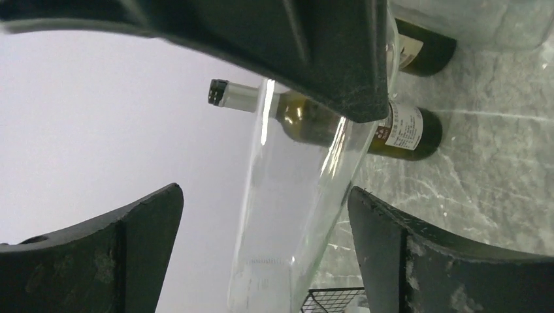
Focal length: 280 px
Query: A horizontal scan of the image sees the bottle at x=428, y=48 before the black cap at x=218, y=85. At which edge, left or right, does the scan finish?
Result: left
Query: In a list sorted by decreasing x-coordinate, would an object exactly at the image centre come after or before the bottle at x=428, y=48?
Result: after
